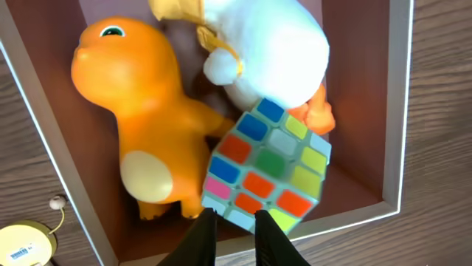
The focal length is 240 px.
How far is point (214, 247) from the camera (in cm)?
8.8
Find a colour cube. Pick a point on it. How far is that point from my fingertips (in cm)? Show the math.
Where the fingertips would meet: at (234, 218), depth ~ 9.5 cm
Colour cube: at (266, 174), depth ~ 13.2 cm
Forward = object depth - fingertip depth = 13.2 - 9.5 = 3.7 cm
Right of the fingertips ~ 1.7 cm
Down from the fingertips ~ -1.2 cm
Total distance = sqrt(forward**2 + right**2 + down**2) = sqrt(3.7**2 + 1.7**2 + (-1.2)**2) = 4.2 cm
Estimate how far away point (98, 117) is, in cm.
16.8
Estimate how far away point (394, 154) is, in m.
0.15
